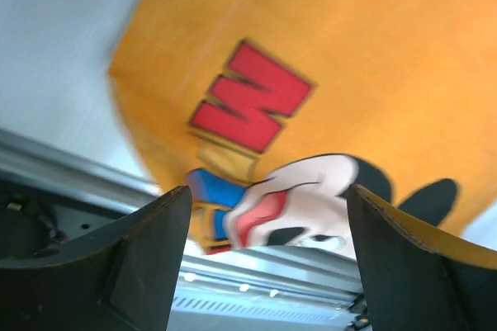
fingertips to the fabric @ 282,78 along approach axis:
0.119 meters
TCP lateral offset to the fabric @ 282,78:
right 0.011 meters
